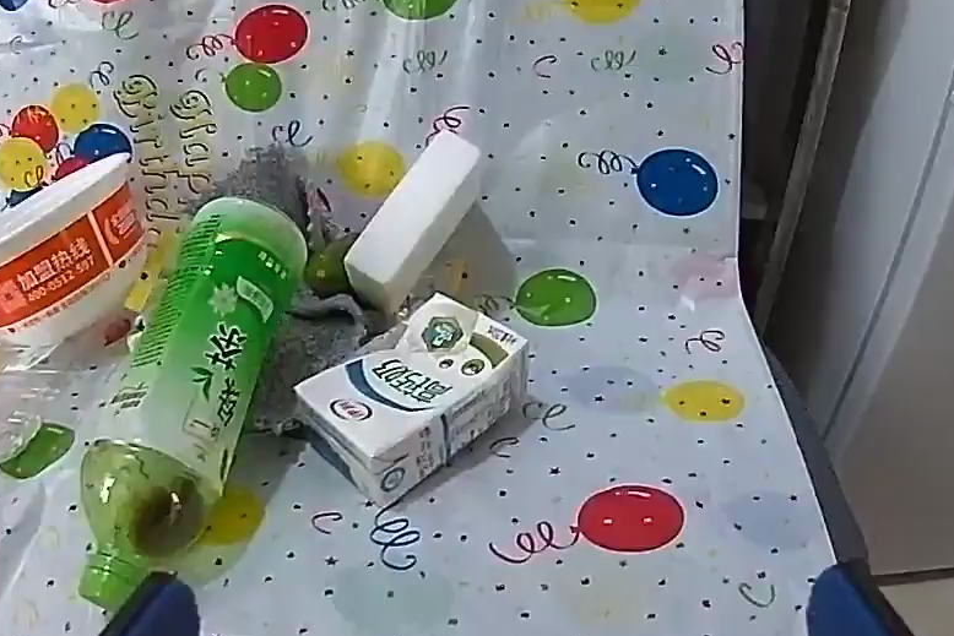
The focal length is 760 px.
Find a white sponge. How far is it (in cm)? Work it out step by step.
Location: (437, 195)
Edge pixels: (359, 297), (473, 145)
Span in pixels = sqrt((473 - 359)**2 + (297 - 145)**2) = 190 px
Real span ~ 11.2 cm
Distance from the camera = focal length * real span / span in pixels = 760 * 11.2 / 190 = 44.8 cm
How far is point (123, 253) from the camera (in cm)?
41.4
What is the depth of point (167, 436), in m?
0.300
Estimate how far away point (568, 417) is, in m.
0.418
